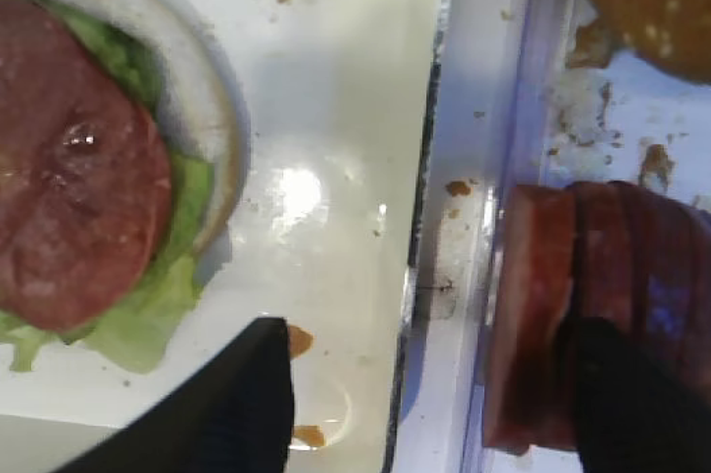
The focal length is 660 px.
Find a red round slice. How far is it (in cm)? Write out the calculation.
Location: (84, 161)
Edges: (84, 50), (84, 322)
Span in pixels = 322 − 50 = 272 px
Physical span ≈ 6.4 cm
Distance = focal length × physical span ÷ span in pixels = 660 × 6.4 ÷ 272 = 15.5 cm
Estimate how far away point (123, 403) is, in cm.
20.6
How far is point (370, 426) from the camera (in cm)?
20.3
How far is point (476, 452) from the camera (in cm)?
21.2
